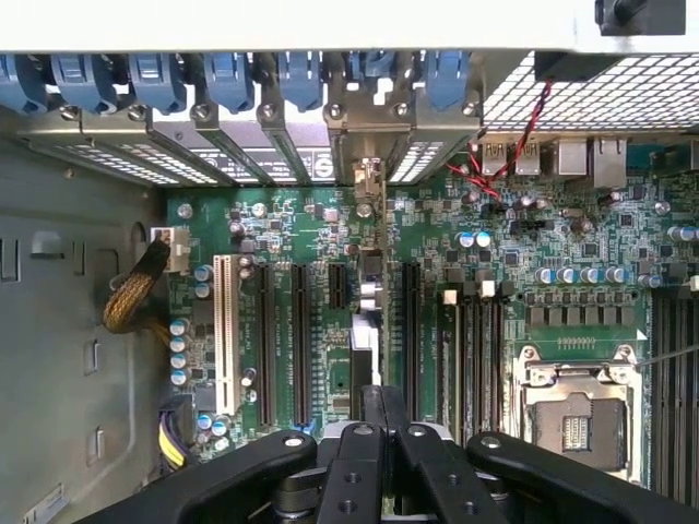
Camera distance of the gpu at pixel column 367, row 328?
177 mm.
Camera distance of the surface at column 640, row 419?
246 mm.
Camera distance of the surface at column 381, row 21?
88 mm.
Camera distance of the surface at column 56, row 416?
160 mm.
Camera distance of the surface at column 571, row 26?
89 mm.
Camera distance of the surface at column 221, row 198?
237 mm.
